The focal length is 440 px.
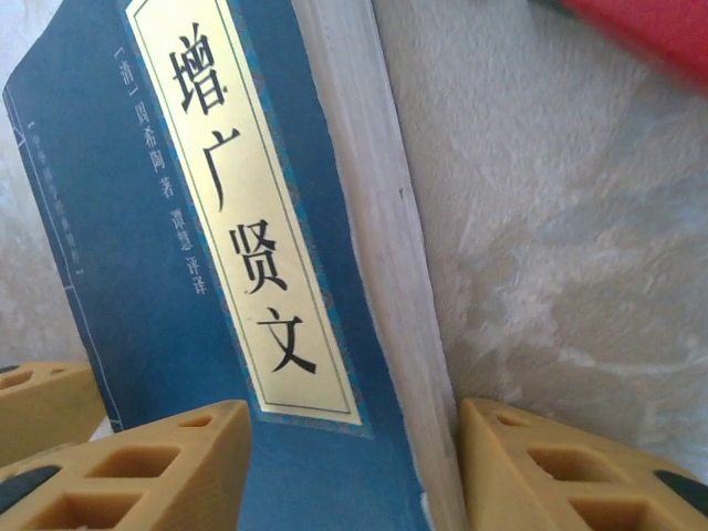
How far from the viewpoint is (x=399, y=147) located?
83 mm

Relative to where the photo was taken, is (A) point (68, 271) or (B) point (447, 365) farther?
(A) point (68, 271)

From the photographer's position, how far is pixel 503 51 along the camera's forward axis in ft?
0.24

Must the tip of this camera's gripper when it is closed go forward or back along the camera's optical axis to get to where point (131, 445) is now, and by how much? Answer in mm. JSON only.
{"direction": "back", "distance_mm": 22}

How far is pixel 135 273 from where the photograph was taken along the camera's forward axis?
0.12 m

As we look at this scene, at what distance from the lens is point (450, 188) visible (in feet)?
0.28

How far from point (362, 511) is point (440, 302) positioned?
0.155ft

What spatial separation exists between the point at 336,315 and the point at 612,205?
0.05 m

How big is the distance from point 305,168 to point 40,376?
0.467ft

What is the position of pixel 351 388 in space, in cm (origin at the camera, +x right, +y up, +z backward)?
(0.0, -2.4, -8.2)

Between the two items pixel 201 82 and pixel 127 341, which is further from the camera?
pixel 127 341

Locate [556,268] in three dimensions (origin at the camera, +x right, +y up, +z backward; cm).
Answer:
(3.7, -0.1, -7.8)

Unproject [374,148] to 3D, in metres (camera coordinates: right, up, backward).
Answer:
(0.004, 0.019, -0.074)

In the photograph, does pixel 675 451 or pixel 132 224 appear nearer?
pixel 675 451

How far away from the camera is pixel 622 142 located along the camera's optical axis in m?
0.07

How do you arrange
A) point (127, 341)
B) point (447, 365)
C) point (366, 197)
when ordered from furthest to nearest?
1. point (127, 341)
2. point (447, 365)
3. point (366, 197)

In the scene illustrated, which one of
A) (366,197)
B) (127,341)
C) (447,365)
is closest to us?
(366,197)

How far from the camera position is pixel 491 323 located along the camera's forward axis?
8.6 cm

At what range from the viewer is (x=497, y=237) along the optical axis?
0.268ft

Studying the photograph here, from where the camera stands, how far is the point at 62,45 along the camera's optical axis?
0.355ft

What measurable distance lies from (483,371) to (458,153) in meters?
0.04

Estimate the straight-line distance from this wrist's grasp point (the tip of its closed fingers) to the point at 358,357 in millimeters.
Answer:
22

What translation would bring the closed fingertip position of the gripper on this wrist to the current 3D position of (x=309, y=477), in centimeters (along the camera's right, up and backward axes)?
(-1.0, -1.5, -0.4)

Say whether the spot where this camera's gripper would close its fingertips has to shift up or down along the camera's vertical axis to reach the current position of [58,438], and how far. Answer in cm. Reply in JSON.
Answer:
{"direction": "down", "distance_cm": 3.0}

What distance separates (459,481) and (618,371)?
0.04 meters

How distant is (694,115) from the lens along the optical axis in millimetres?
64
